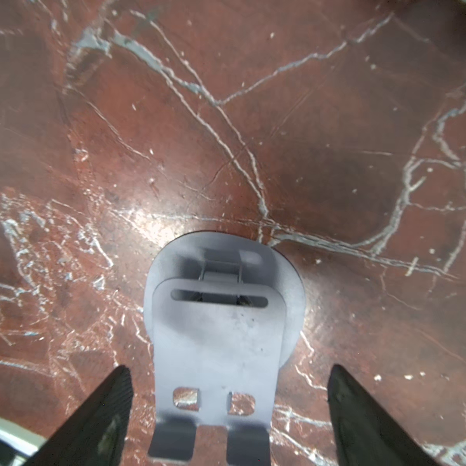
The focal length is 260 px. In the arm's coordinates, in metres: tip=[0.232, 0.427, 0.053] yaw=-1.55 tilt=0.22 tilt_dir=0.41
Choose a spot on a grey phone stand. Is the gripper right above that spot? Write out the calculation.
Grey phone stand: pixel (215, 330)
Going straight down, the gripper lands at: (233, 334)
Offset right in the image: about -0.008 m
Offset up in the image: about 0.001 m
Image right, in the arm's axes = (cos(yaw), sin(yaw)) = (cos(-1.55), sin(-1.55)) = (0.021, -1.000)
Image up, in the arm's axes = (-sin(yaw), cos(yaw)) = (1.000, 0.021)
Move = offset right * image right + offset up * image up = -0.008 * (0.021, -1.000) + 0.001 * (1.000, 0.021) = (0.001, 0.008) m
Target = tip + move = (0.232, 0.427) + (0.001, 0.008) = (0.233, 0.435) m
Distance to move = sqrt(0.001^2 + 0.008^2) = 0.008 m
Lined up (within 0.02 m)? 0.008 < 0.02, so yes
